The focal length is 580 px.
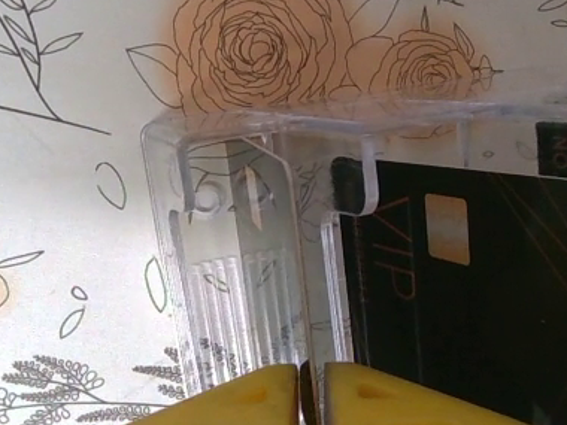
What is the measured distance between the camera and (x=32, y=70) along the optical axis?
118 millimetres

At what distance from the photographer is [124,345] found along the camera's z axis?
0.446 ft

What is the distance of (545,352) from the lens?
0.083 metres

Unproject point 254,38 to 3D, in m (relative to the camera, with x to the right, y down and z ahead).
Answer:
(-0.006, -0.039, 0.127)

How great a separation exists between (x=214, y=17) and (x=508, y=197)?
0.075m

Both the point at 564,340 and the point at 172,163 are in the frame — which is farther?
the point at 172,163

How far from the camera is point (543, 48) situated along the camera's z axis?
0.479ft

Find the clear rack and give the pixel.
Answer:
(242, 228)

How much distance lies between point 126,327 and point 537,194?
0.095 metres

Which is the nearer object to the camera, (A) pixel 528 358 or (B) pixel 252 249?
(A) pixel 528 358

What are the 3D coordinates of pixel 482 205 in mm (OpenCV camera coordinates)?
(29, -1, 85)

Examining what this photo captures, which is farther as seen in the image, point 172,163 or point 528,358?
point 172,163

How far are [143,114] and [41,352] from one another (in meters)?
0.057

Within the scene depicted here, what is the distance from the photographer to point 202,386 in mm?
142

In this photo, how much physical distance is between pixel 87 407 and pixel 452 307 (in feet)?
0.290

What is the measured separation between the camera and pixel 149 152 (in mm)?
128

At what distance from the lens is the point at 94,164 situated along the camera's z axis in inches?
4.93

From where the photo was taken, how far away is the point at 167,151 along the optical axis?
128 mm
